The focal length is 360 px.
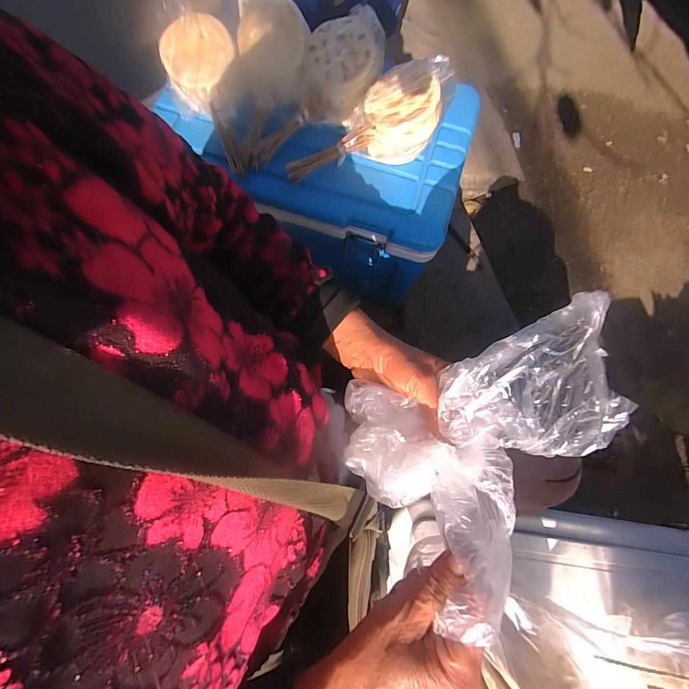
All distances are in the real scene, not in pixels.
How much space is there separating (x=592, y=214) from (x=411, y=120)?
1026 millimetres

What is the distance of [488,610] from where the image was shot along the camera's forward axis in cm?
21.4

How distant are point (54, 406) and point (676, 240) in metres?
1.67

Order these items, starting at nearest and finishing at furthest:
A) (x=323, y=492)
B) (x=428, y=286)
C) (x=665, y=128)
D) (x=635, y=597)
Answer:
(x=323, y=492)
(x=635, y=597)
(x=428, y=286)
(x=665, y=128)

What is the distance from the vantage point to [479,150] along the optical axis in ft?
3.95

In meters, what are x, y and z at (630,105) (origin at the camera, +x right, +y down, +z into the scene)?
(1.112, -0.934, 1.375)

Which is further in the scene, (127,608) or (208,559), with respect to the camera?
(208,559)

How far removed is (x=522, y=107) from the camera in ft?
4.43

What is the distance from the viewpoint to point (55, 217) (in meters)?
0.13

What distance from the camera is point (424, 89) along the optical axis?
526mm

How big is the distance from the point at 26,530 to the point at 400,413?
238 millimetres

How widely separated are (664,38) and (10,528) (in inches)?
95.41

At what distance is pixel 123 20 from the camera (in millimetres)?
1078

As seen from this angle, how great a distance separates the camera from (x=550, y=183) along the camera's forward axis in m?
1.26

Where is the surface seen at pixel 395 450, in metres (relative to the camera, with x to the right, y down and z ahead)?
(0.038, 0.079, 0.274)

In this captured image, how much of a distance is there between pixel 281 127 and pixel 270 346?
0.51m

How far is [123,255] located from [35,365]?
0.06m

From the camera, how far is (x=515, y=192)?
124.1cm

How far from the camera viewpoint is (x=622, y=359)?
1.12 meters

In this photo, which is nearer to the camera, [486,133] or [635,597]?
[635,597]

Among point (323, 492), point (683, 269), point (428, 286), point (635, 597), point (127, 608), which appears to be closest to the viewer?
point (127, 608)

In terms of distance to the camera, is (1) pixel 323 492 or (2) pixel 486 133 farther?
(2) pixel 486 133

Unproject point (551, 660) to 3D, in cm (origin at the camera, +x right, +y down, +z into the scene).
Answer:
(20.6, 31.4, 37.9)
